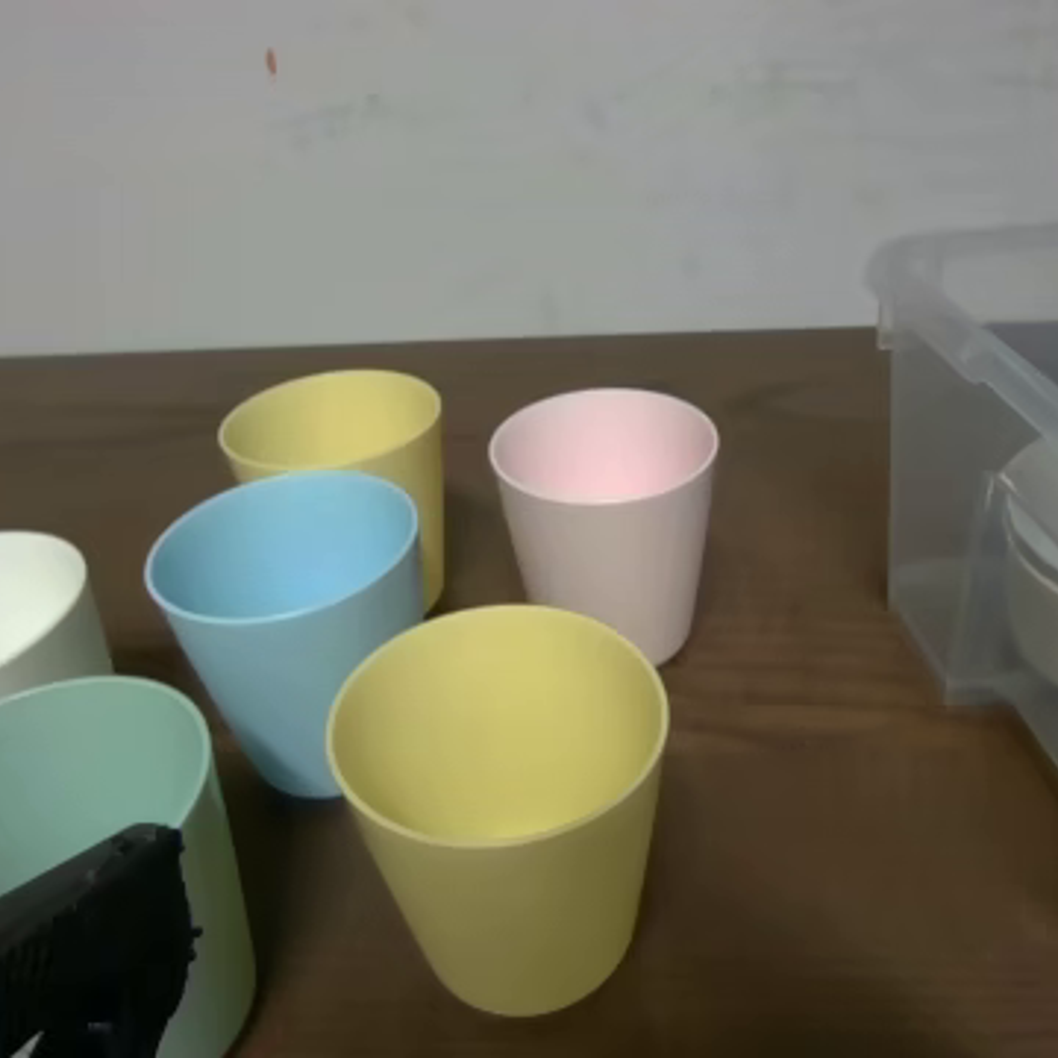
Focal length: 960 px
**Question:** Looking through the camera, which side of the green cup @ x=77, y=762 does the yellow cup @ x=504, y=709 not sit on, right or left?
**Answer:** left

**Question:** Looking at the front of a transparency of this image, is the yellow cup @ x=504, y=709 on the right or left of the green cup @ x=77, y=762?
**Answer:** right

